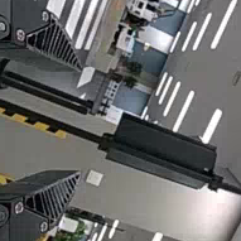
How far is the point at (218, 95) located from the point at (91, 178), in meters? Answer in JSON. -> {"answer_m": 3.00}
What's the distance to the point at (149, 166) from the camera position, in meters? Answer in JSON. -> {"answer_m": 1.80}
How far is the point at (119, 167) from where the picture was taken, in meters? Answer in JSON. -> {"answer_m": 2.49}
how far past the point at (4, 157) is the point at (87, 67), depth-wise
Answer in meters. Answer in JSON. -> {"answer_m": 4.31}
